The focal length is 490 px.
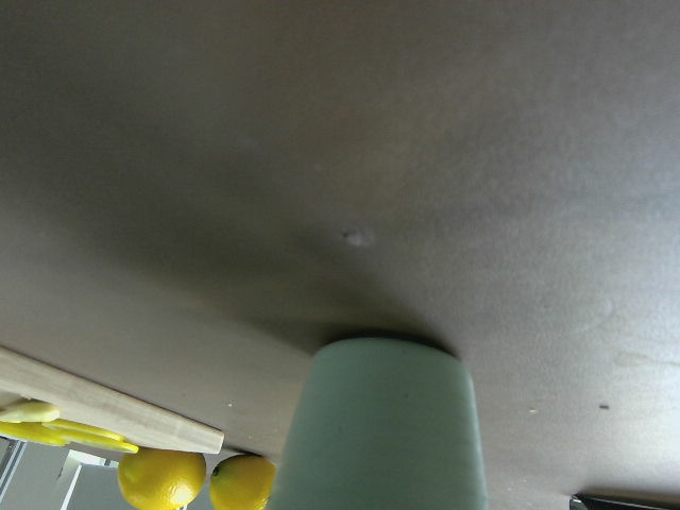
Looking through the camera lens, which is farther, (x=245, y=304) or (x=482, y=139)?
(x=245, y=304)

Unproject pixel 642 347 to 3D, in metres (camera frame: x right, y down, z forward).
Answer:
(0.084, 0.026, 0.137)

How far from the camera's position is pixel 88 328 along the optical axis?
0.206 metres

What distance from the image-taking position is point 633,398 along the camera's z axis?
0.173 m

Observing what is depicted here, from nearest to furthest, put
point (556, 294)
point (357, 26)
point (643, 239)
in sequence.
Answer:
1. point (357, 26)
2. point (643, 239)
3. point (556, 294)

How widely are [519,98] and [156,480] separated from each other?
1.457 ft

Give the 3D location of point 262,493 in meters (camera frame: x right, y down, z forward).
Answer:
(-0.072, 0.222, 0.454)

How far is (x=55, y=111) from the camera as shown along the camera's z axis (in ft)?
0.298

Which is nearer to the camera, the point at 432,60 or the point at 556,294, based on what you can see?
the point at 432,60

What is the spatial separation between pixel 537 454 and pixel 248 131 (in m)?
0.264

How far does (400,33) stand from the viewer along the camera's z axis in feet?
0.216

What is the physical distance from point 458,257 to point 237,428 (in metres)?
0.302

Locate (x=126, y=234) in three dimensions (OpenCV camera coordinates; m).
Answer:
(-0.056, -0.005, 0.128)

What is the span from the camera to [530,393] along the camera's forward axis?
0.186 metres

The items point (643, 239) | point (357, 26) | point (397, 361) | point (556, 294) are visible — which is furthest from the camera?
point (397, 361)

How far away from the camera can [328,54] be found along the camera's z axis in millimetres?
71

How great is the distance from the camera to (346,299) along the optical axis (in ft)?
0.461

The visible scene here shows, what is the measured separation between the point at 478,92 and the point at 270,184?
0.045 m

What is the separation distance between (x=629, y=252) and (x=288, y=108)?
0.242 ft

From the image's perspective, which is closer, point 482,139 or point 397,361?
point 482,139

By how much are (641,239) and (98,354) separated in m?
0.235

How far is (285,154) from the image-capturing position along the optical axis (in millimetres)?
91

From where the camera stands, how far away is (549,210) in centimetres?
9.3
